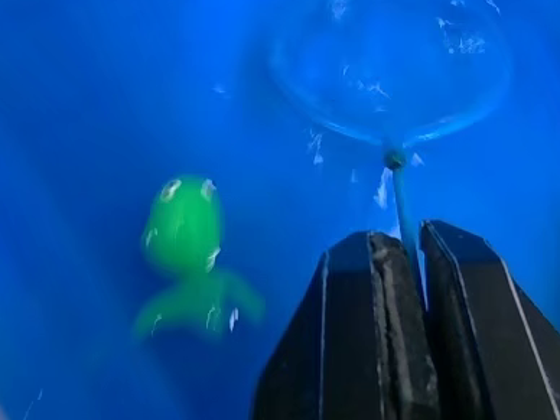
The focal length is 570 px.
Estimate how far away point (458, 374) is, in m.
0.06
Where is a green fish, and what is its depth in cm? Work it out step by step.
Pixel: (182, 231)
Edges: (182, 176), (182, 277)
Size in the image = 277 - 176 = 101 px
Real size: about 2.4 cm
Distance from the camera = focal length * real size / size in the image = 570 * 2.4 / 101 = 13.5 cm
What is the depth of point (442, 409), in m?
0.06
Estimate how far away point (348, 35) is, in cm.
15.9
